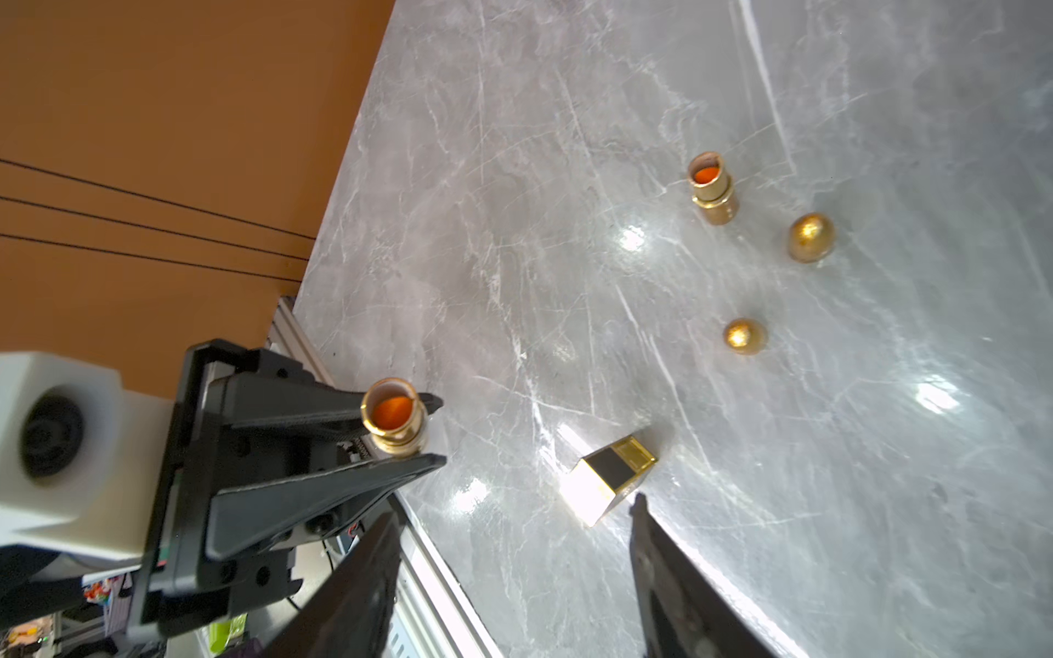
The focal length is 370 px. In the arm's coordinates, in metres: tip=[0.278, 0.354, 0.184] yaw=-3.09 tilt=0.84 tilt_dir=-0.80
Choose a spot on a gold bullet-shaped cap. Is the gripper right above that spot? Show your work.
Gold bullet-shaped cap: at (813, 234)
Spot straight below the gripper: (678, 439)
Offset right in the picture ≈ 0.072 m
Offset up in the picture ≈ 0.096 m
Picture right, in the arm's axes = (cos(yaw), sin(yaw)) = (cos(-3.09), sin(-3.09)) = (-0.999, -0.052)
Picture up, in the arm's axes = (-sin(yaw), cos(yaw)) = (0.052, -0.999)
Move = offset right · picture right + offset up · picture up = 0.072 · (-0.999, -0.052) + 0.096 · (0.052, -0.999) = (-0.067, -0.100) m
Target = tip + move = (0.278, 0.354) + (-0.067, -0.100) = (0.211, 0.254) m
Length of the move = √((-0.067)² + (-0.100)²) = 0.120 m
Lined up (within 0.02 m)? 0.120 ≥ 0.02, so no
